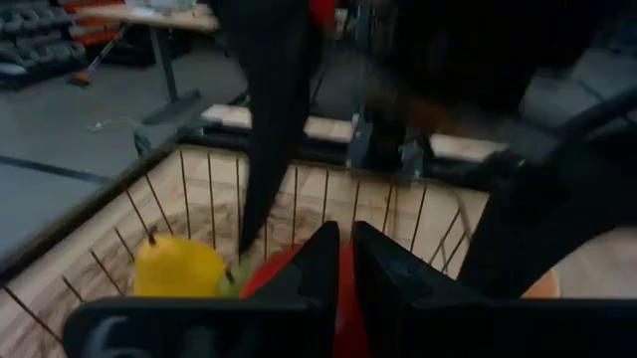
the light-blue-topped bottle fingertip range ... Not in frame.
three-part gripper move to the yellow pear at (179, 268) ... Left by 124 mm, then down by 99 mm, then forward by 122 mm.
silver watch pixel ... Silver watch not found.
